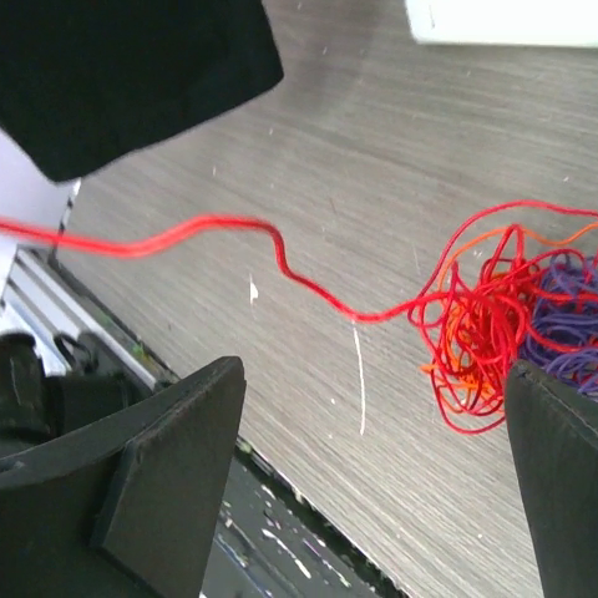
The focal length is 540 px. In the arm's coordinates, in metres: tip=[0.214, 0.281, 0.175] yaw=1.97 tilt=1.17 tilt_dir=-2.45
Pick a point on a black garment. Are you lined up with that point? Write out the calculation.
Black garment: pixel (95, 75)
Going straight down, the gripper lands at: (549, 393)
Offset right in the picture ≈ -0.173 m
Offset up in the picture ≈ 0.161 m
Picture right, in the arm's axes = (cos(yaw), sin(yaw)) = (cos(1.97), sin(1.97)) = (-0.389, 0.921)
Picture up, in the arm's axes = (-sin(yaw), cos(yaw)) = (-0.921, -0.389)
Move = offset right · picture right + offset up · picture up = -0.173 · (-0.389, 0.921) + 0.161 · (-0.921, -0.389) = (-0.081, -0.222) m
Target = tip + move = (0.214, 0.281) + (-0.081, -0.222) = (0.133, 0.059) m
Length of the move = √((-0.081)² + (-0.222)²) = 0.236 m
Lined up (within 0.02 m)? 0.236 ≥ 0.02, so no
